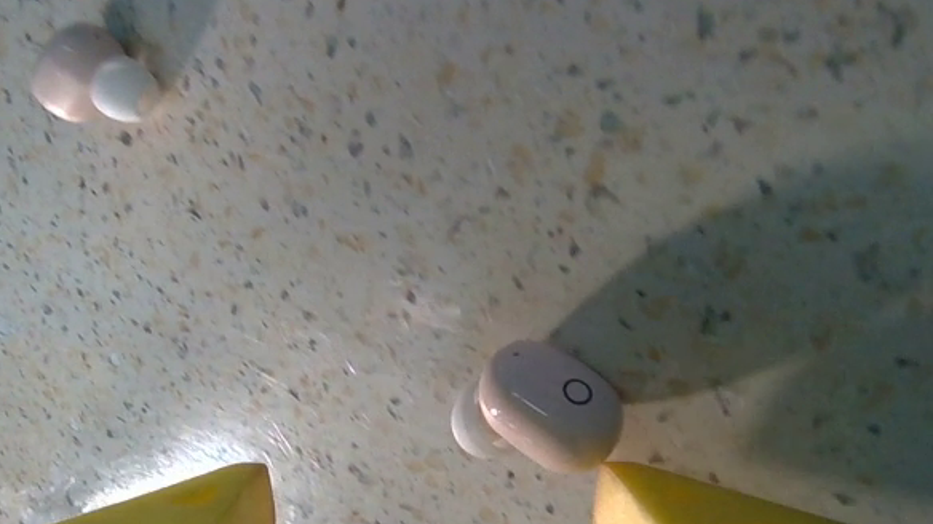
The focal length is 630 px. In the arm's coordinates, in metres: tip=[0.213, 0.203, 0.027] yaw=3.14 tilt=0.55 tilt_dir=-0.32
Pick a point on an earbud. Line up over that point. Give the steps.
Earbud: at (537, 401)
Where the gripper would land: (478, 445)
Gap right in the picture ≈ 0.012 m
Gap up in the picture ≈ 0.014 m
Picture right, in the arm's axes = (cos(yaw), sin(yaw)) = (cos(3.14), sin(3.14)) = (-1.000, 0.002)
Picture up, in the arm's axes = (-sin(yaw), cos(yaw)) = (-0.002, -1.000)
Move = gap right × picture right + gap up × picture up = 0.012 × (-1.000, 0.002) + 0.014 × (-0.002, -1.000) = (-0.012, -0.014) m
Goal = tip + move = (0.213, 0.203) + (-0.012, -0.014) = (0.201, 0.189) m
Distance to move = √((-0.012)² + (-0.014)²) = 0.018 m
Lined up already (within 0.02 m)? 0.018 < 0.02, so yes
